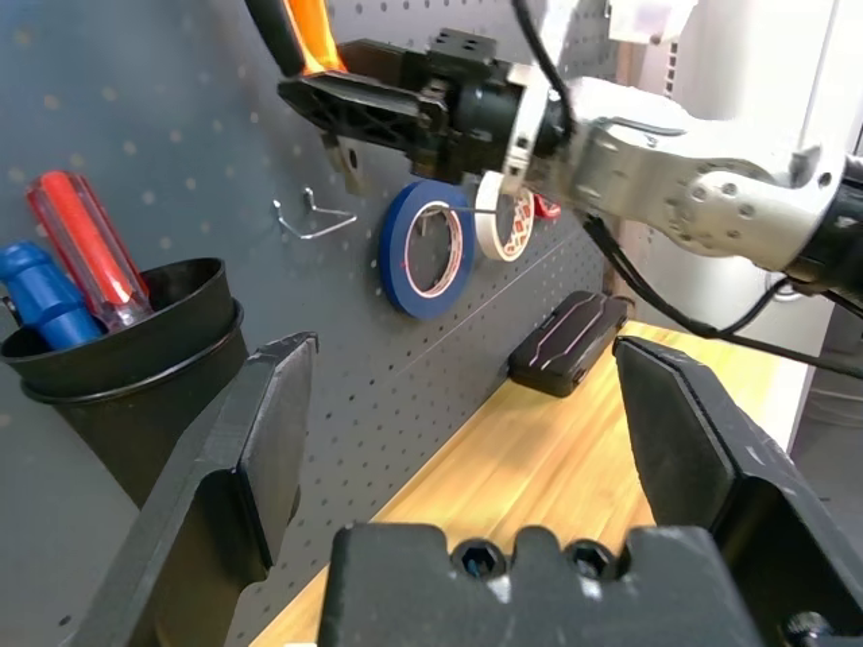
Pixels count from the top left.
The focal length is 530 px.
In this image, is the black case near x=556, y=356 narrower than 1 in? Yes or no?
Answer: no
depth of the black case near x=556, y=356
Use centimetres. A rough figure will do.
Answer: That's 63 cm.
